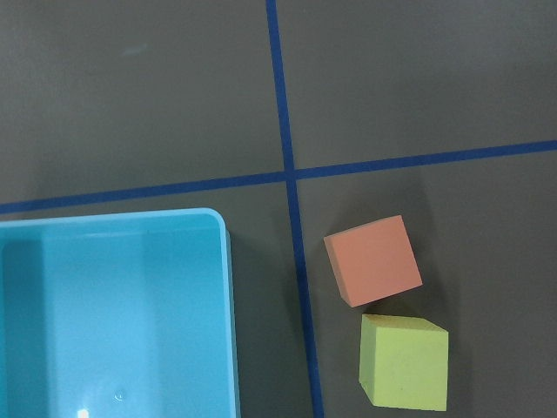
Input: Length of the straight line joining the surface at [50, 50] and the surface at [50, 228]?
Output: About 8.0 in.
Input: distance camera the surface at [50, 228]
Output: About 12.6 in.
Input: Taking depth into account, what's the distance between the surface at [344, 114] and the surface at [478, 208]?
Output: About 6.4 in.
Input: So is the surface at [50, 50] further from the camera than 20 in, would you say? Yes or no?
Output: No.
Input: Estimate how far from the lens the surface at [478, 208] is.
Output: About 15.7 in.
